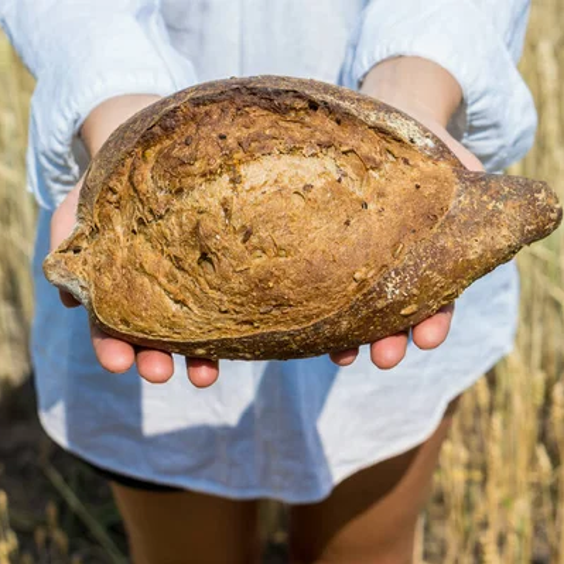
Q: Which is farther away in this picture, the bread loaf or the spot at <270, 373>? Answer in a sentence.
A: The spot at <270, 373> lies farther out.
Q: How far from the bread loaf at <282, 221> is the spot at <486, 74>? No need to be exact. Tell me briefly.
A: roughly 7 inches
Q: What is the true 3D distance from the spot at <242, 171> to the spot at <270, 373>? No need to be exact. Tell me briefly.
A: Close to 7 inches.
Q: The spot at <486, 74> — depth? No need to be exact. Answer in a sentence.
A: I'd estimate 32 inches.
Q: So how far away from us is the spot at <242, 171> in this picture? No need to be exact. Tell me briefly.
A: Roughly 29 inches from the viewpoint.
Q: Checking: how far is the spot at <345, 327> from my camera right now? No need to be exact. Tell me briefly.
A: Depth: 29 inches.
